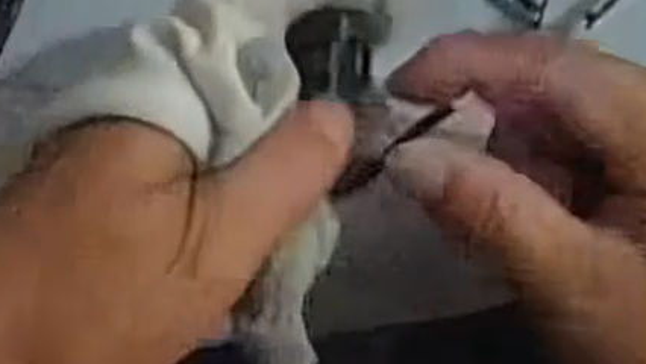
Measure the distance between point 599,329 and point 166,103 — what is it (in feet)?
0.357

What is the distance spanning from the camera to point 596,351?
27.1 centimetres

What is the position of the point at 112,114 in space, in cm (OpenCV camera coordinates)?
(-4.6, -1.5, 25.1)

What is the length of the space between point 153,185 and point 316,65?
58 mm

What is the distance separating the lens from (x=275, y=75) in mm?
251

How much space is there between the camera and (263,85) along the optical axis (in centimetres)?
24.9

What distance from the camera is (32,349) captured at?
23.9 centimetres

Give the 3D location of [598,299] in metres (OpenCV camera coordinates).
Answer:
(0.060, 0.026, 0.265)

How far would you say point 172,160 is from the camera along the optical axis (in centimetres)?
24.6

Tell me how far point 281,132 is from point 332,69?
0.104 feet

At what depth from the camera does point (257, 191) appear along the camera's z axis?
0.250 metres

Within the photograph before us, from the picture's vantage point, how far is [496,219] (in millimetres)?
268

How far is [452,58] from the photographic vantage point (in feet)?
0.889

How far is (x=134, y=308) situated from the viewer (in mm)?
237

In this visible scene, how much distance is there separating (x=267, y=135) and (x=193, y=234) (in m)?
0.028

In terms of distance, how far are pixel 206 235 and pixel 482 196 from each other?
2.60 inches

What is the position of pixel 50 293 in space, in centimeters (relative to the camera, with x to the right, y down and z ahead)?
(-5.7, 2.3, 23.9)
